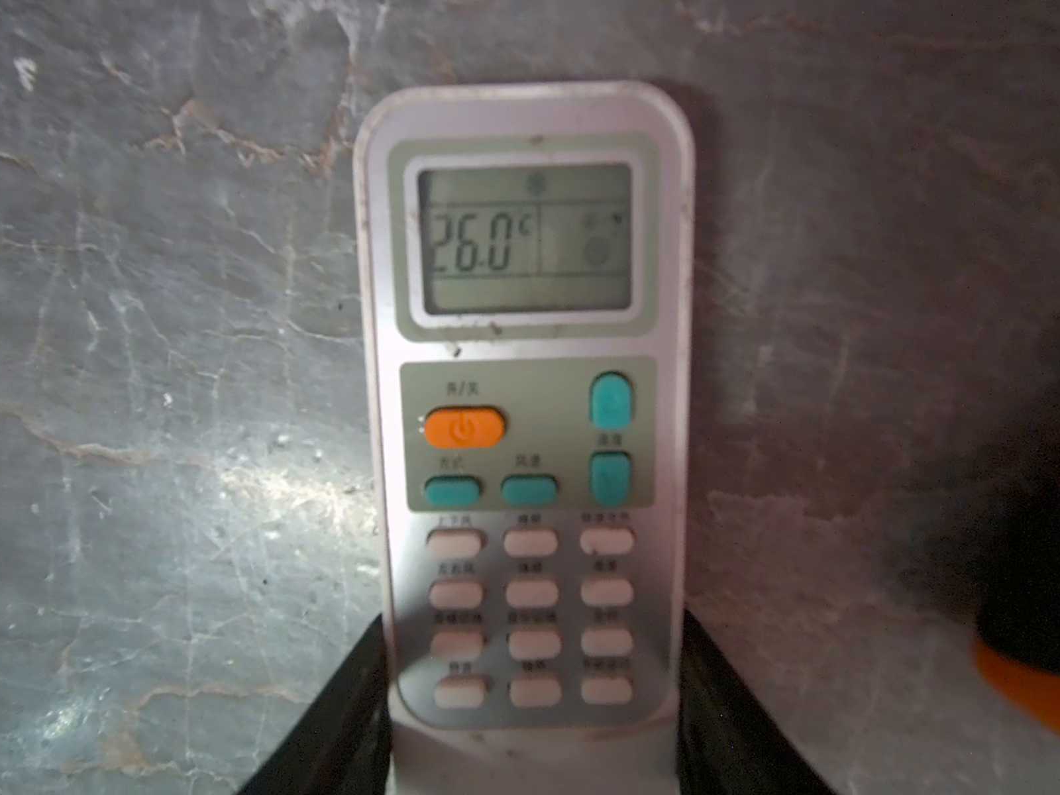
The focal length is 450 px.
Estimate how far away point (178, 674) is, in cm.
10.6
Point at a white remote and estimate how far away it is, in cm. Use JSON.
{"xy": [525, 191], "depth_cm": 7.3}
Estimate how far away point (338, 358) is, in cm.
9.4
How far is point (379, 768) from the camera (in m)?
0.083
